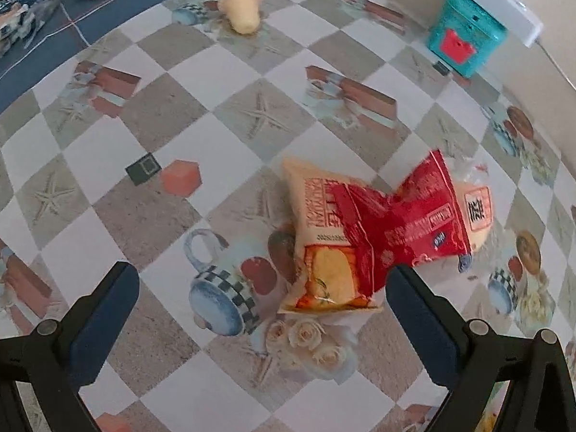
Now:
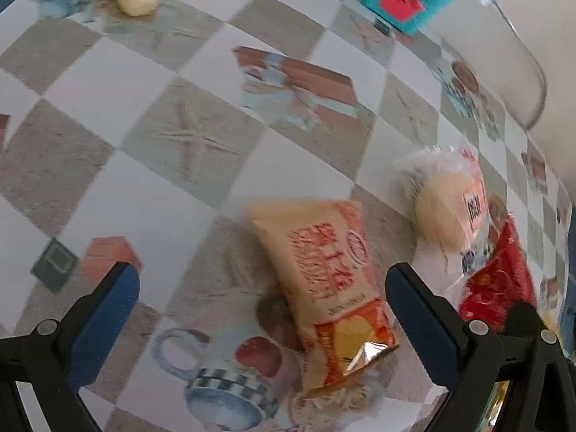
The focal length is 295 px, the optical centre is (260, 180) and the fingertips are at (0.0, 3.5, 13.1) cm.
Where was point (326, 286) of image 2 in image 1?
[321, 219]
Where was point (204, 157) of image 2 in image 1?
[265, 129]
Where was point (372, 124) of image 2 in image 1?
[405, 136]
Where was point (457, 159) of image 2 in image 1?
[470, 168]
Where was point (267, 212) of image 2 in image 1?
[297, 164]
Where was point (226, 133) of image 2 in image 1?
[286, 118]
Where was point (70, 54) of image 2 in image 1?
[191, 50]
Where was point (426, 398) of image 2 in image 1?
[400, 399]
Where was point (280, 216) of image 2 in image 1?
[305, 169]
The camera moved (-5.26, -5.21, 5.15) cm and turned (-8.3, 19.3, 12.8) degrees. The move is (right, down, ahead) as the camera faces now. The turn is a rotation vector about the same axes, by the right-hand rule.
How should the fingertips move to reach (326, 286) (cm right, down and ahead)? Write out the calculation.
In image 1: (321, 219)
Lens distortion: small
Without the rotation = (321, 219) rotated by (8.3, -19.3, -12.8) degrees = (223, 173)
Disparity in y = 173 - 286 = -113 px
Pixels from centre = 173 - 180 = -7 px
Depth = (focal length * move down - pixels from centre * move ahead) / disparity = (295 * (-5.21) - (-7) * 5.15) / (-113) = (-1536.95 - (-36.05)) / (-113) = -1500.9 / (-113) = 13.3 cm
Right of the camera ~ 3.2 cm
Down from the camera ~ 5.1 cm
From the fingertips = (right, down, depth) - fingertips = (3.2, 5.1, 13.3) - (0.0, 3.5, 13.1) = (3.2, 1.6, 0.2) cm
Is that point where the fingertips would close? maybe
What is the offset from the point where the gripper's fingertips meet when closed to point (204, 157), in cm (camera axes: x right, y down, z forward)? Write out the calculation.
In image 1: (265, 129)
Lens distortion: small
Without the rotation = (265, 129) rotated by (8.3, -19.3, -12.8) degrees = (143, 91)
Disparity in y = 91 - 157 = -66 px
Pixels from centre = 91 - 180 = -89 px
Depth = (focal length * move down - pixels from centre * move ahead) / disparity = (295 * (-5.21) - (-89) * 5.15) / (-66) = (-1536.95 - (-458.35)) / (-66) = -1078.6 / (-66) = 16.3 cm
Right of the camera = (x - centre x) * depth / focal length = (204 - 260) * 16.3 / 295 = -3.1 cm
Down from the camera = (y - centre y) * depth / focal length = (157 - 180) * 16.3 / 295 = -1.3 cm
From the fingertips = (right, down, depth) - fingertips = (-3.1, -1.3, 16.3) - (0.0, 3.5, 13.1) = (-3.1, -4.8, 3.2) cm
Is that point where the fingertips would close? no
